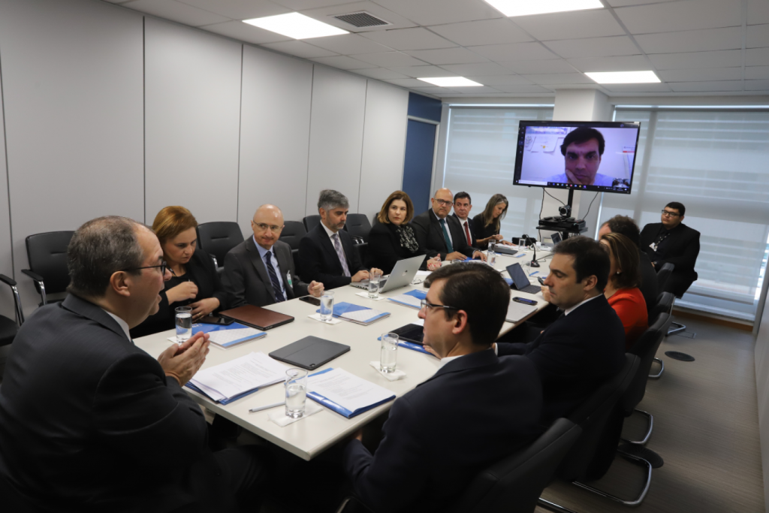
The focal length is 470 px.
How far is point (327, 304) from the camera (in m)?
2.590
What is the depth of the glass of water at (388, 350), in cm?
199.2
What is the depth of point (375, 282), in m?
3.111
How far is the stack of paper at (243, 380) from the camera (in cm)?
181.5
